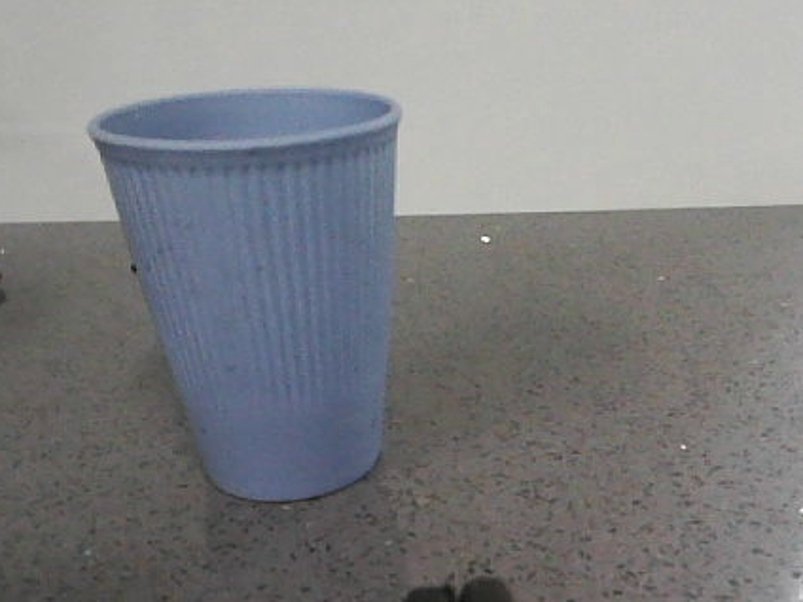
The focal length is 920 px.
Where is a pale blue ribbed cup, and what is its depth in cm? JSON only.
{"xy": [252, 194], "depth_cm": 21.9}
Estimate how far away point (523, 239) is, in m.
0.491
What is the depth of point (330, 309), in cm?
24.2
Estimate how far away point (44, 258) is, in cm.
48.9
